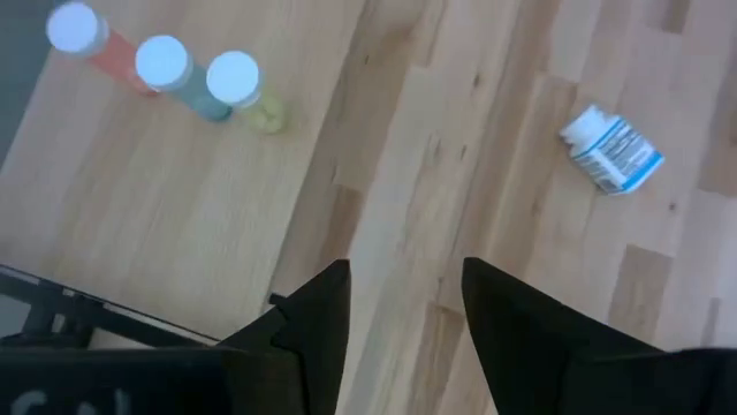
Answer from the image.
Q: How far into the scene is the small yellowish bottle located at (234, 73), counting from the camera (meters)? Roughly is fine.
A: 0.18
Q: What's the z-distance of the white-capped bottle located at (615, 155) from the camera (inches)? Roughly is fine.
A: 13
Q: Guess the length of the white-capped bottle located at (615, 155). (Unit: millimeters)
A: 82
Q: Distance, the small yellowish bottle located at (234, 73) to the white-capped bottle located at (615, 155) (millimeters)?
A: 333
